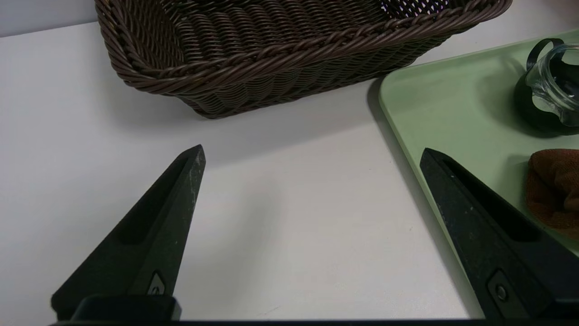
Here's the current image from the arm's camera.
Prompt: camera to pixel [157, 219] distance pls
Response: ~8.1cm

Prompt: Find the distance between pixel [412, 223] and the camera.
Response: ~24.2cm

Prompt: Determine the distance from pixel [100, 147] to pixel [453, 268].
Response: ~32.0cm

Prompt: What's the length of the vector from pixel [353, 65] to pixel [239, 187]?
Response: ~14.4cm

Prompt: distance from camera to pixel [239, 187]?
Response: ~25.3cm

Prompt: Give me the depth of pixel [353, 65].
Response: ~25.1cm

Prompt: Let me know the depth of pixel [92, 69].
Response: ~30.3cm

